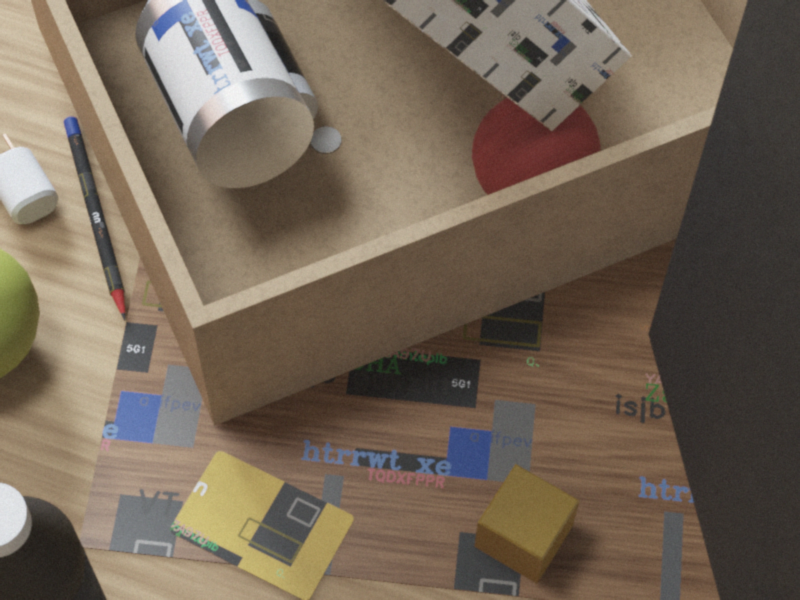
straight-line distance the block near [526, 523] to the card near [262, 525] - 146 millimetres
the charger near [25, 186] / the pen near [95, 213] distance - 43 millimetres
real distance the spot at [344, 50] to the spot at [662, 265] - 242 millimetres
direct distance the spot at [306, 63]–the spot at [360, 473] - 275 millimetres
